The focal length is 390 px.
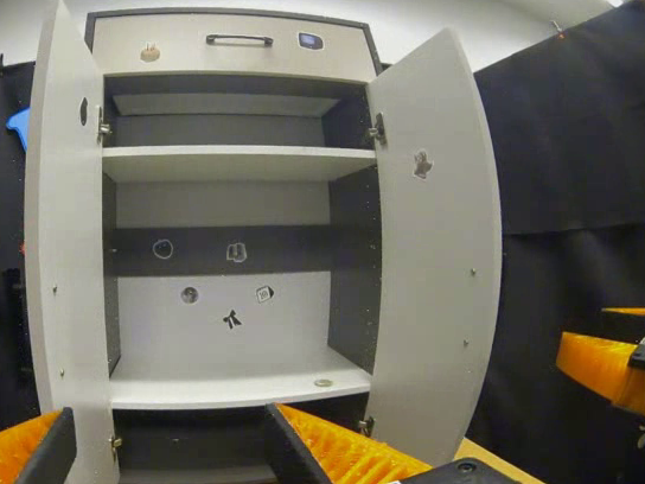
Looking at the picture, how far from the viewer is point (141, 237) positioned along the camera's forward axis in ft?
2.526

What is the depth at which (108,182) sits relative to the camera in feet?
2.112

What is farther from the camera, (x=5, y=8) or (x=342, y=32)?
(x=5, y=8)

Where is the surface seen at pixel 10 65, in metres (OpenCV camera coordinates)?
(-0.975, -0.724, 0.828)

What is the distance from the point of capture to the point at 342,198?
0.868 metres

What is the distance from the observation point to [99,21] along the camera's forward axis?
497 millimetres

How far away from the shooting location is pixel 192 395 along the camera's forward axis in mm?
557

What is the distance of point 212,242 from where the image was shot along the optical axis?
0.840m

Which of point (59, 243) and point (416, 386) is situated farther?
point (416, 386)

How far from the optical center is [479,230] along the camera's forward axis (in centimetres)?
44.5

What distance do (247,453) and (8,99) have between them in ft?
4.472

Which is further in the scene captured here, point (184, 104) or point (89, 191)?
point (184, 104)

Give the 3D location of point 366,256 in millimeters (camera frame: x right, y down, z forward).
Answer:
(90, 32, 755)

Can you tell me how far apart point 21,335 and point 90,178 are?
870 millimetres

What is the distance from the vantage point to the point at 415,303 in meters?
0.581

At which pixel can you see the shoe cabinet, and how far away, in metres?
(230,203), 0.861 metres

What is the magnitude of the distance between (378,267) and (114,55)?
63.9 centimetres

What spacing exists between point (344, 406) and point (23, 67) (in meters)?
1.494
